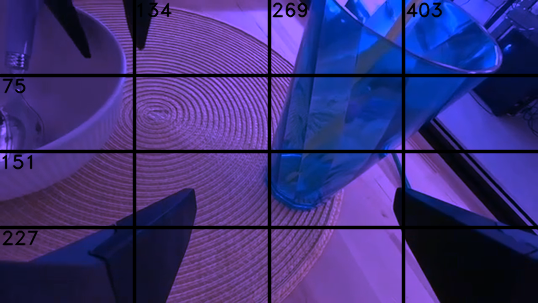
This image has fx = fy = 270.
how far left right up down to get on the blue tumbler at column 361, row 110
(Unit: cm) 3.3 cm right, then 2.8 cm up.
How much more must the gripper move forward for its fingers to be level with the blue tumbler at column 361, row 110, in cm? 3.5 cm.
